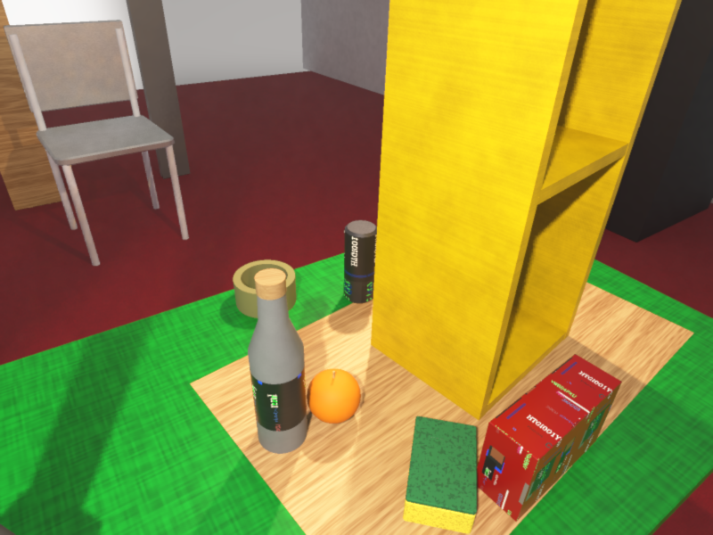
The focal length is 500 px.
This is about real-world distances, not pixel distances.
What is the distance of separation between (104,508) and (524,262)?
0.639 m

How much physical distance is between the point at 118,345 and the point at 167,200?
6.561 ft

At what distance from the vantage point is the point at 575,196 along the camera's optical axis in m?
0.675

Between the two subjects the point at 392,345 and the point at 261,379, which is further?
the point at 392,345

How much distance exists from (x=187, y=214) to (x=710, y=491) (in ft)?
7.401

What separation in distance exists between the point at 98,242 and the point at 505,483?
84.47 inches

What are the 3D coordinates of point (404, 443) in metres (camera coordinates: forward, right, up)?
(0.601, 0.058, -0.214)

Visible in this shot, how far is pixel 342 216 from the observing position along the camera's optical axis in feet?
8.115

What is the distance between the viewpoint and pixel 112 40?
2.060 m

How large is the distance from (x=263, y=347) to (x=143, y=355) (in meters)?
0.304

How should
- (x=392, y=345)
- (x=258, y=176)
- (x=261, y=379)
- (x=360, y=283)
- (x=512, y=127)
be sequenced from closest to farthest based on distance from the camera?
(x=512, y=127) → (x=261, y=379) → (x=392, y=345) → (x=360, y=283) → (x=258, y=176)

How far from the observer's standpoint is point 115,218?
7.852 ft

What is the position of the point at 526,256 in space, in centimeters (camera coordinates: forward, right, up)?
(76.6, 26.2, 1.7)

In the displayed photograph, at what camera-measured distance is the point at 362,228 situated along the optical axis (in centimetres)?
77.7

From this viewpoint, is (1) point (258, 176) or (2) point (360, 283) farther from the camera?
(1) point (258, 176)

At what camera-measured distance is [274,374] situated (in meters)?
0.515

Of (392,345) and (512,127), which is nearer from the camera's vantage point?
(512,127)

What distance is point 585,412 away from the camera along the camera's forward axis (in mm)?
516

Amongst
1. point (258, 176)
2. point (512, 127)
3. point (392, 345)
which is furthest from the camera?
point (258, 176)

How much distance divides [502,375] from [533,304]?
16.2 cm

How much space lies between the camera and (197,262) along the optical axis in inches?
81.84

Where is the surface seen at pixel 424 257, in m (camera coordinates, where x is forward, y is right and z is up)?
(0.598, 0.082, 0.012)

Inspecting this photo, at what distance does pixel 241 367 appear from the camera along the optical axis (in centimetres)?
70.2
